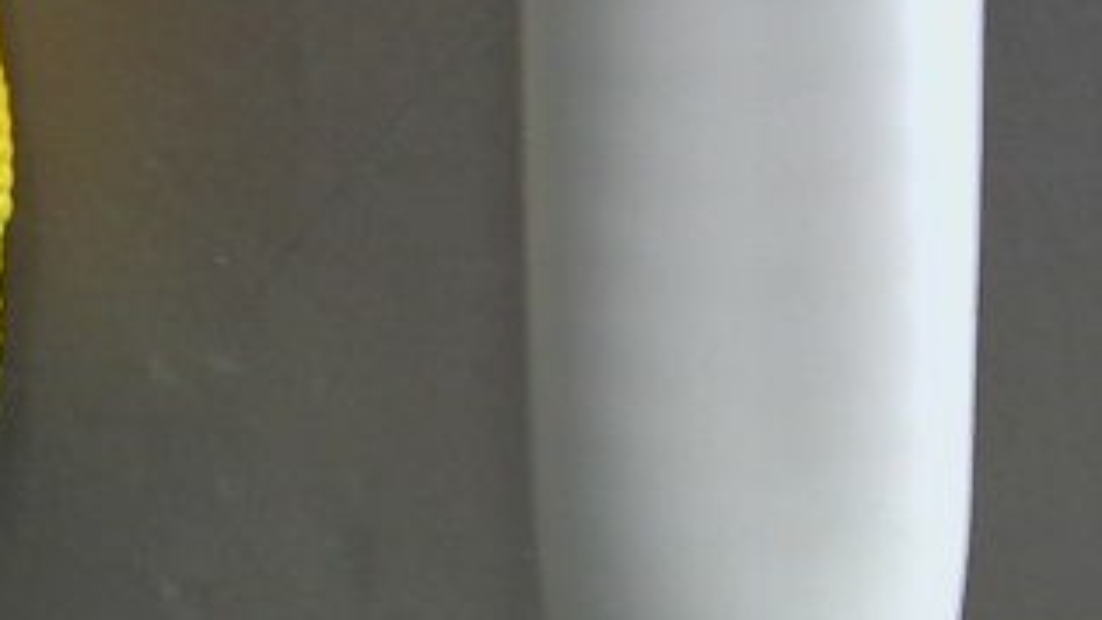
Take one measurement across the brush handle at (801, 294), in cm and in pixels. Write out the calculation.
Physical size ≈ 3.2 cm
Edge pixels: (526, 294), (977, 294)
Size in the image = 977 - 526 = 451 px
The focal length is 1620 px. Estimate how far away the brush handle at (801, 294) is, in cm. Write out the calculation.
Depth = focal length * physical size / size in the image = 1620 * 3.2 / 451 = 11.5 cm
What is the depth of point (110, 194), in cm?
27.4
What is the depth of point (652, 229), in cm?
10.8
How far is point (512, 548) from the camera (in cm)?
28.0
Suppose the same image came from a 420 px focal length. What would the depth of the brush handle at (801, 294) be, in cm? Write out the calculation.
Depth = focal length * physical size / size in the image = 420 * 3.2 / 451 = 3.0 cm
